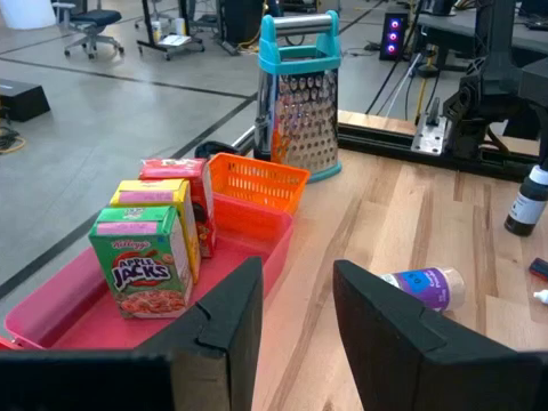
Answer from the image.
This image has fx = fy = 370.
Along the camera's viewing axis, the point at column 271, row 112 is 56 centimeters out.
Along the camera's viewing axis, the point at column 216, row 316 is 7 centimeters out.
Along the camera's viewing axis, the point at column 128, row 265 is 35 centimeters out.
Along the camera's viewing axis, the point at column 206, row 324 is 7 centimeters out.
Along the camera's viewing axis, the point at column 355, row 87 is 339 centimeters out.
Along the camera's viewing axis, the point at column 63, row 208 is 195 centimeters out.
